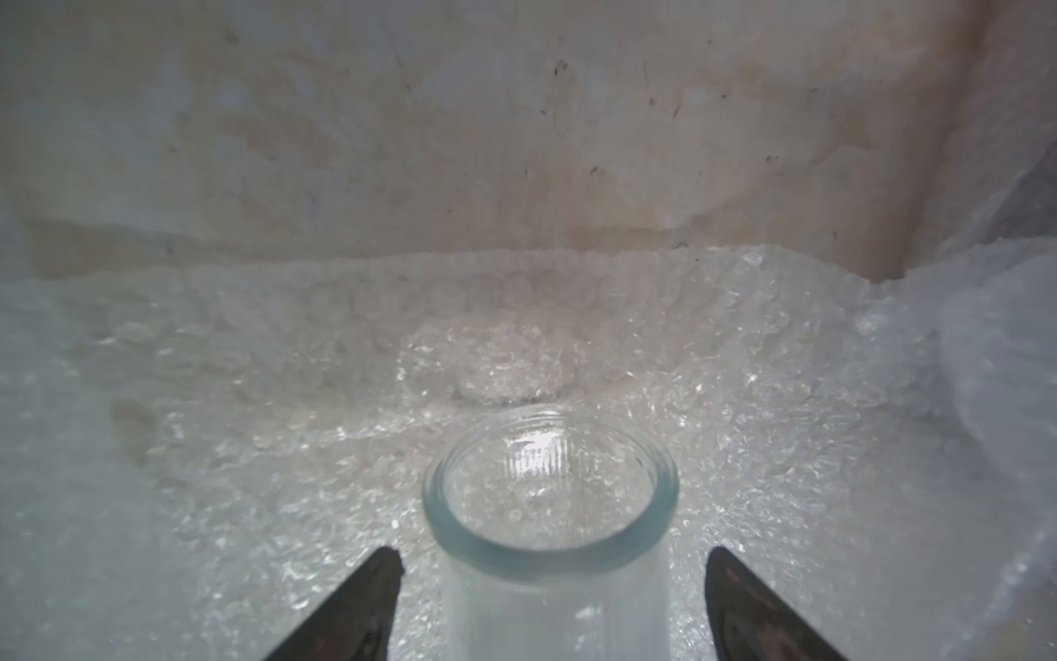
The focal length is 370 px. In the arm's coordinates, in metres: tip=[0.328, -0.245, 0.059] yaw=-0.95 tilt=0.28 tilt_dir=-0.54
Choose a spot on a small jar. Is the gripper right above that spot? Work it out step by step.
Small jar: at (552, 489)
Spot straight below the gripper: (504, 448)
Error right in the picture ~ 0.018 m
Error up in the picture ~ -0.021 m
Picture right, in the arm's axes = (cos(yaw), sin(yaw)) = (cos(-0.95), sin(-0.95)) = (0.582, -0.813)
Picture up, in the arm's axes = (-sin(yaw), cos(yaw)) = (0.813, 0.582)
Move = error right * picture right + error up * picture up = 0.018 * (0.582, -0.813) + (-0.021) * (0.813, 0.582) = (-0.007, -0.027) m
Goal = tip + move = (0.328, -0.245) + (-0.007, -0.027) = (0.321, -0.272) m
Length of the move = sqrt((-0.007)**2 + (-0.027)**2) = 0.028 m
Lined up (within 0.02 m)? 0.028 >= 0.02, so no
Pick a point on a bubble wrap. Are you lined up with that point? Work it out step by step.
Bubble wrap: at (233, 409)
Spot straight below the gripper: (504, 448)
Error right in the picture ~ -0.077 m
Error up in the picture ~ 0.026 m
Picture right, in the arm's axes = (cos(yaw), sin(yaw)) = (cos(-0.95), sin(-0.95)) = (0.582, -0.813)
Picture up, in the arm's axes = (-sin(yaw), cos(yaw)) = (0.813, 0.582)
Move = error right * picture right + error up * picture up = -0.077 * (0.582, -0.813) + 0.026 * (0.813, 0.582) = (-0.024, 0.078) m
Goal = tip + move = (0.328, -0.245) + (-0.024, 0.078) = (0.304, -0.167) m
Length of the move = sqrt((-0.024)**2 + 0.078**2) = 0.082 m
Lined up (within 0.02 m)? 0.082 >= 0.02, so no
